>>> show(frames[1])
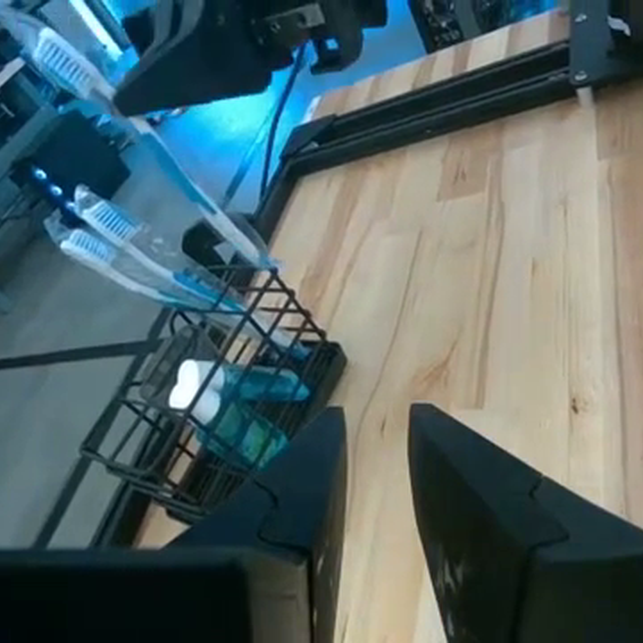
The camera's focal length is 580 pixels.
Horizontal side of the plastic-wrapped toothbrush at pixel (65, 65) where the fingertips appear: right
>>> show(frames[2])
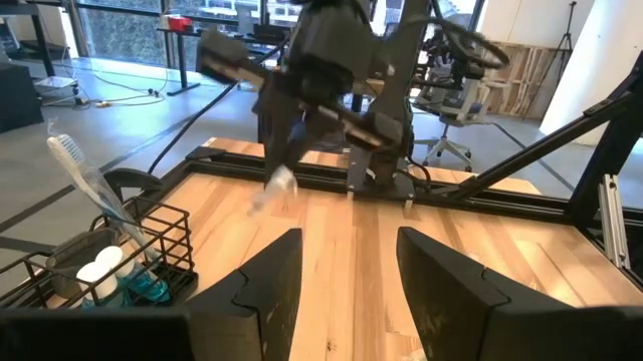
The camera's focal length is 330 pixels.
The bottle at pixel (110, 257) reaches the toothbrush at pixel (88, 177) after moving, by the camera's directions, 28 millimetres left, 68 millimetres up and 12 millimetres forward.
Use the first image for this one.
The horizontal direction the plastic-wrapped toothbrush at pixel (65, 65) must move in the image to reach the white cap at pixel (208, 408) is right.
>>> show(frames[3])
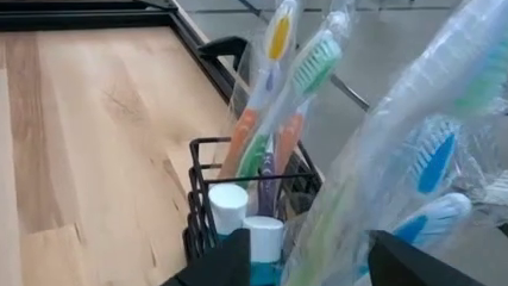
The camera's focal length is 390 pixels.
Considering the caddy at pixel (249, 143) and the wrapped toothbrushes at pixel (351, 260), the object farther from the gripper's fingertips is the caddy.
